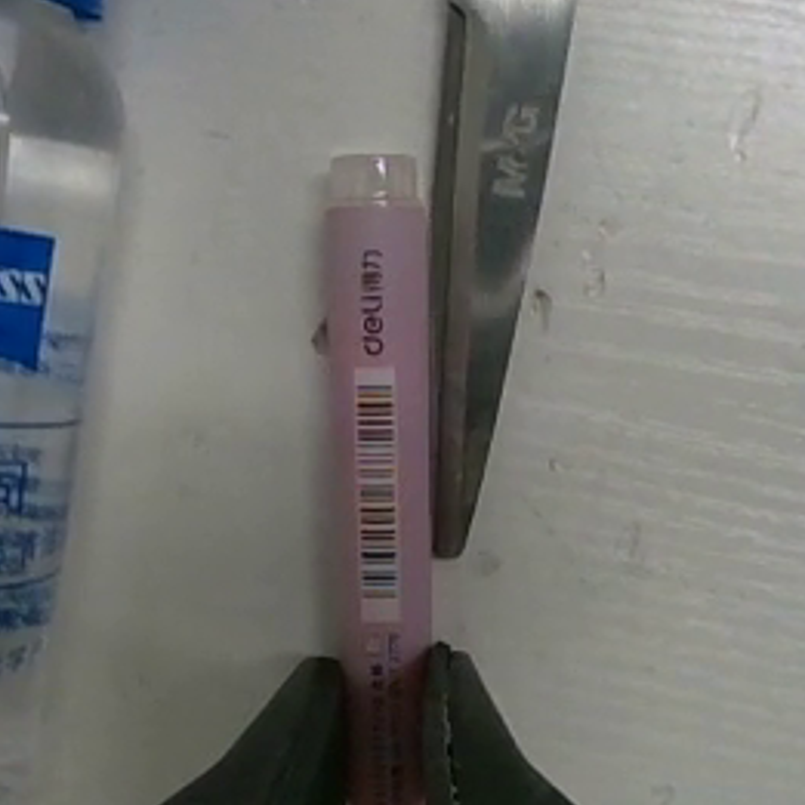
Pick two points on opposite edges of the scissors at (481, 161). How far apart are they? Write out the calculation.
Physical span ≈ 1.2 cm
Edge pixels: (438, 157), (548, 169)
Span in the image = √((548 - 438)² + (169 - 157)²) = 111 px
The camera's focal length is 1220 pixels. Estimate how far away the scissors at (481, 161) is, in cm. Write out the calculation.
Distance from the camera = focal length · physical span / span in the image = 1220 · 1.2 / 111 = 13.2 cm
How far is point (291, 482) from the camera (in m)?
0.146
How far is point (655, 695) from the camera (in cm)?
14.8
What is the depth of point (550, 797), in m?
0.098
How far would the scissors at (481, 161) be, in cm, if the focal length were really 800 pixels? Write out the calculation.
Distance from the camera = focal length · physical span / span in the image = 800 · 1.2 / 111 = 8.6 cm
